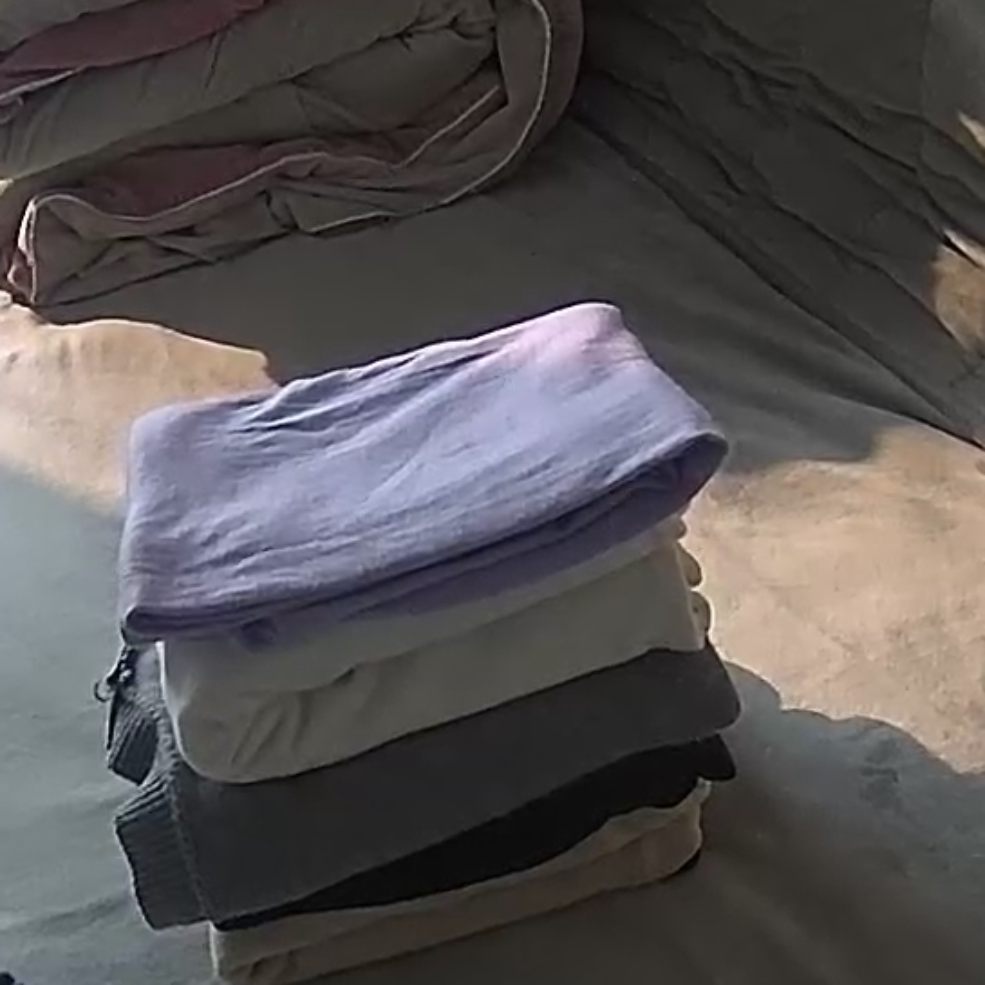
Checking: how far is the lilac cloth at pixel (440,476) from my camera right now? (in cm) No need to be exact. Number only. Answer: 40
